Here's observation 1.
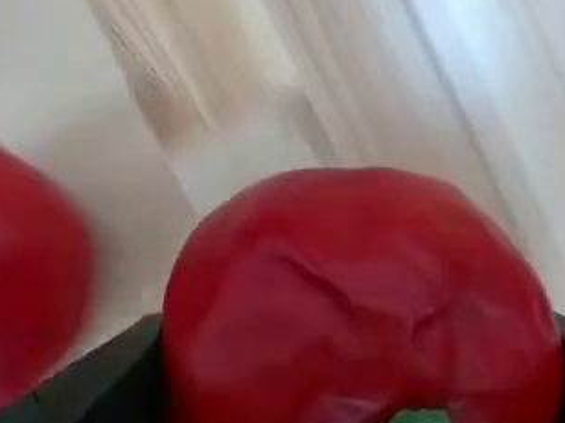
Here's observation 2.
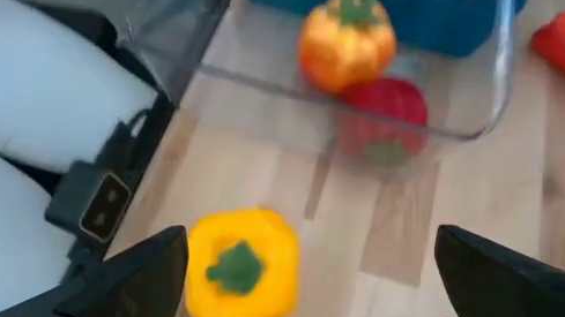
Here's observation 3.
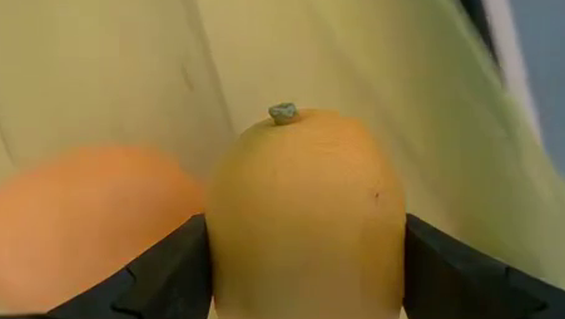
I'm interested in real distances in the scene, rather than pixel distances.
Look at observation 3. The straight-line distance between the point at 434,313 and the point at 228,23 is 5.5 inches.
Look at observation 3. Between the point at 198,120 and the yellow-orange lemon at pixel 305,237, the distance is 4.1 inches.
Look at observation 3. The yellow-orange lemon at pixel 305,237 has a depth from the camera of 3.3 inches.
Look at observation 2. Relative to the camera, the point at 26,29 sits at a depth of 17.8 inches.
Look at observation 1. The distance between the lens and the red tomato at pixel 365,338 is 3.1 inches.
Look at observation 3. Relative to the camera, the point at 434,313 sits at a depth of 3.2 inches.
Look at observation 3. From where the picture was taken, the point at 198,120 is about 6.9 inches away.
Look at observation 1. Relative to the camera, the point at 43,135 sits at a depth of 6.9 inches.
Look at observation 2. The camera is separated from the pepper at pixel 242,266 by 8.2 inches.
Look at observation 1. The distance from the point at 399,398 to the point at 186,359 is 1.2 inches.
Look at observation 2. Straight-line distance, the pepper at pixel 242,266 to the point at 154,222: 4.5 inches.
